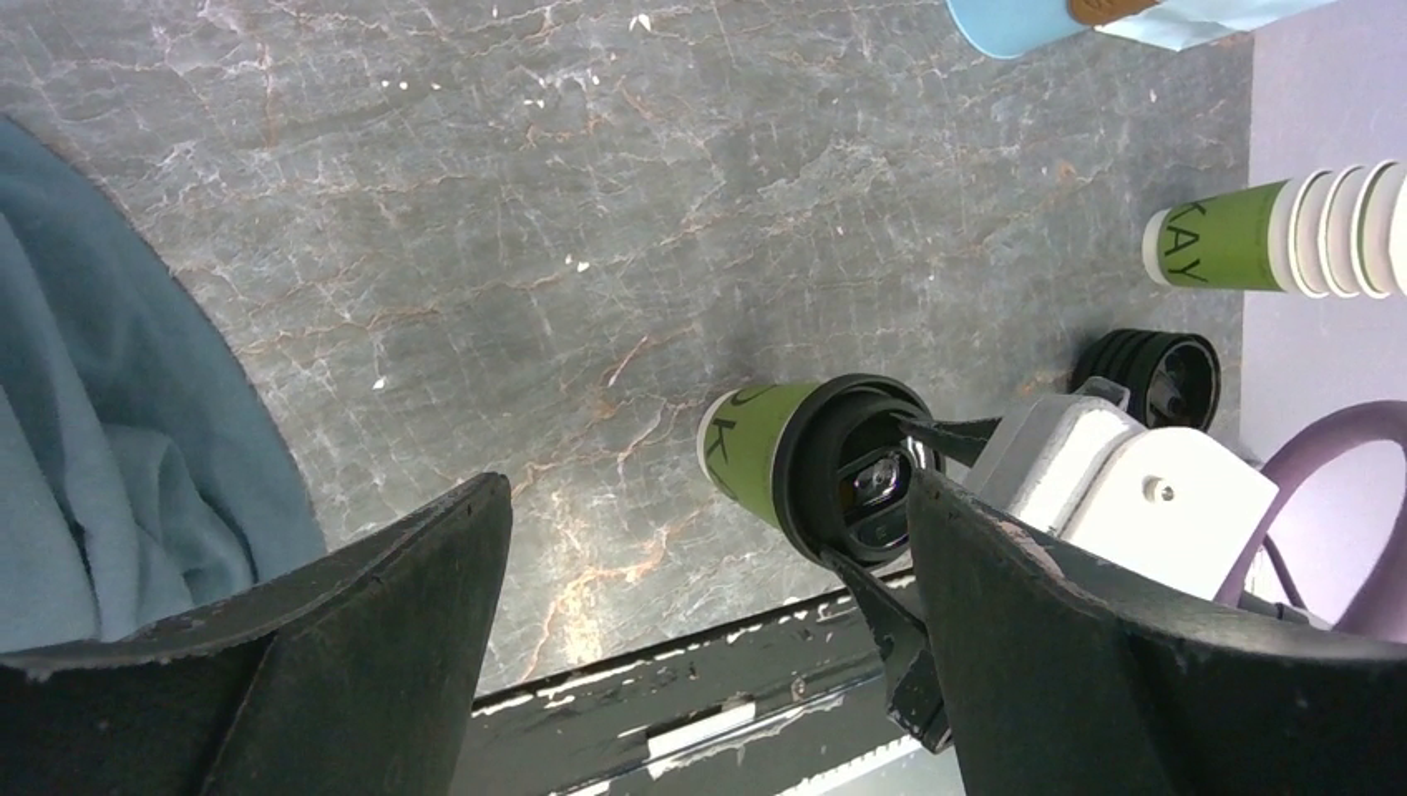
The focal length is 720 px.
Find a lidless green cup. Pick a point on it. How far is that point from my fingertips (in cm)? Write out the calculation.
Where the fingertips would meet: pixel (705, 490), depth ≈ 14.9 cm
Lidless green cup: pixel (798, 440), depth ≈ 30.5 cm
Forward = object depth - fingertip depth = 30.5 - 14.9 = 15.6 cm
Right of the fingertips ≈ 3.7 cm
Down from the fingertips ≈ -0.2 cm
Distance = √(forward² + right² + down²) = √(15.6² + 3.7² + (-0.2)²) = 16.0 cm
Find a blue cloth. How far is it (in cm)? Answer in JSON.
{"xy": [153, 496], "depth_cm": 23.6}
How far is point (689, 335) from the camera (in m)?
0.39
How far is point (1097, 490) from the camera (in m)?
0.13
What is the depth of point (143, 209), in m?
0.28
